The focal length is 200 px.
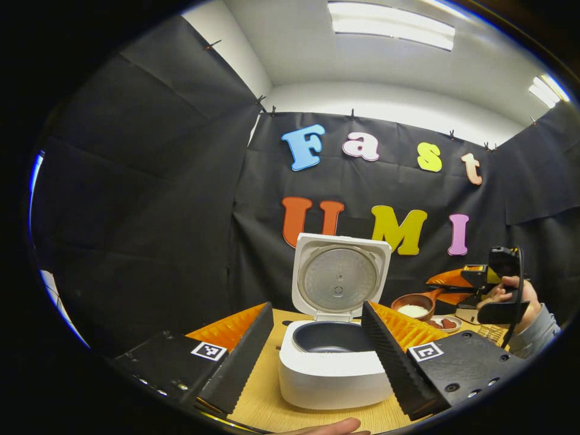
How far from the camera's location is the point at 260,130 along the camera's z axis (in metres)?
1.124

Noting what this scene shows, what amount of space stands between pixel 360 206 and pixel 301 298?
0.675m

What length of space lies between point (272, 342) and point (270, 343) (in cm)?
1.2

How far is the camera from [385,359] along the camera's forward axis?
0.070 metres

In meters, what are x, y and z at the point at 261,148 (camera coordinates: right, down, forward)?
(-0.187, -0.466, 1.096)

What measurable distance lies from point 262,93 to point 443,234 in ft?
7.335

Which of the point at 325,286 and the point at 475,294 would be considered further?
the point at 325,286

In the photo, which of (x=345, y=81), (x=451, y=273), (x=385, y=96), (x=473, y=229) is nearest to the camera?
(x=451, y=273)

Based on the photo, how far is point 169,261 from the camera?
0.662 m

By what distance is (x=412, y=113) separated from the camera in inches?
45.62

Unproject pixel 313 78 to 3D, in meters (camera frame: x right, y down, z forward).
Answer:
(0.165, -1.829, 1.669)

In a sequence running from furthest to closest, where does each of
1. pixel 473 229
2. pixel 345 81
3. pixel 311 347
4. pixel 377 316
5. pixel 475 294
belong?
1. pixel 345 81
2. pixel 473 229
3. pixel 311 347
4. pixel 475 294
5. pixel 377 316

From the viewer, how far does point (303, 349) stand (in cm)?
28.0

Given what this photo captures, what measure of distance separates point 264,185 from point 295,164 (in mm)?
214

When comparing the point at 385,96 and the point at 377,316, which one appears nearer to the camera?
the point at 377,316

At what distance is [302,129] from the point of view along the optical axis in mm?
1095

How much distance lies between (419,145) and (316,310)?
119.7 centimetres

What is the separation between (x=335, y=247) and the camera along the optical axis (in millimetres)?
437

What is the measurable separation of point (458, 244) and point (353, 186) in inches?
30.18

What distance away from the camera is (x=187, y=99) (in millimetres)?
607

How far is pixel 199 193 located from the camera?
801 mm

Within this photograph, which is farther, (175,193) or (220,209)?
(220,209)

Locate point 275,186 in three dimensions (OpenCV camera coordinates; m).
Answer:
(-0.081, -0.193, 1.050)
